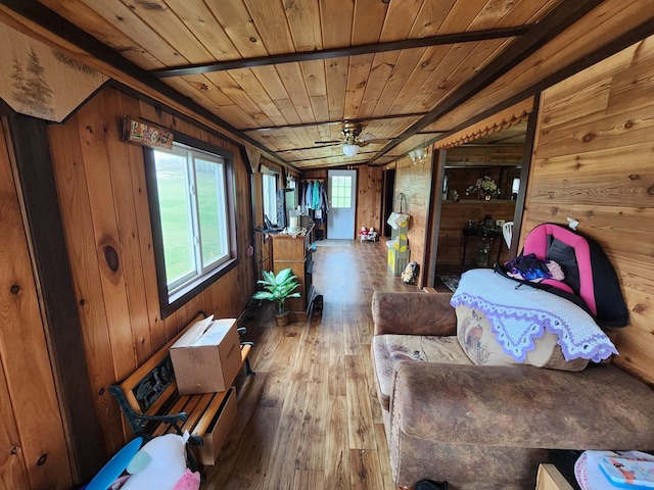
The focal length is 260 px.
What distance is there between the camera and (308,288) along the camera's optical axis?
3.29m

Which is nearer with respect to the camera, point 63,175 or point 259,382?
point 63,175

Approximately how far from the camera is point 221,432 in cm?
145

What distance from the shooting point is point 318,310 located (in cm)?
315

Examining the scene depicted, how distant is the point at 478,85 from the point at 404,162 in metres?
3.49

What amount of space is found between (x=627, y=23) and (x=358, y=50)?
3.35ft

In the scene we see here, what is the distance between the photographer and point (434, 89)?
1791 millimetres

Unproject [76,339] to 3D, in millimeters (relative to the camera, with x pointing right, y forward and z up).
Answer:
(-969, 1004, -365)

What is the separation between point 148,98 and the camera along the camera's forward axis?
1399 mm

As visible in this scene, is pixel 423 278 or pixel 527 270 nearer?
pixel 527 270

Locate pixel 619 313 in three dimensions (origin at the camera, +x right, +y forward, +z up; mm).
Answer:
(1180, 1048, -278)

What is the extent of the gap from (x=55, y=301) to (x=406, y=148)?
14.2 ft

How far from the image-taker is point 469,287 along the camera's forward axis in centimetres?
153

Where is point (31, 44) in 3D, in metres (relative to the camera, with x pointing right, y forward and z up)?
(-0.92, 0.81, 0.62)

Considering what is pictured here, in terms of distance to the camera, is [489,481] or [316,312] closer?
[489,481]

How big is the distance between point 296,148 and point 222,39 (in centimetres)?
284

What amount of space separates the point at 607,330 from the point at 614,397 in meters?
0.32

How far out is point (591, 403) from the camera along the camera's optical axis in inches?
36.4

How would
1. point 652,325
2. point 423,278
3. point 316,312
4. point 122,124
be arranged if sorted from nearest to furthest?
1. point 652,325
2. point 122,124
3. point 316,312
4. point 423,278

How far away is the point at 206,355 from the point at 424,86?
2.19m

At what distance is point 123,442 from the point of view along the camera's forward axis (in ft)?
4.13

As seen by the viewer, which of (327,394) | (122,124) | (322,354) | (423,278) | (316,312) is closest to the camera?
(122,124)

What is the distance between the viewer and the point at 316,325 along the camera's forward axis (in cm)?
292
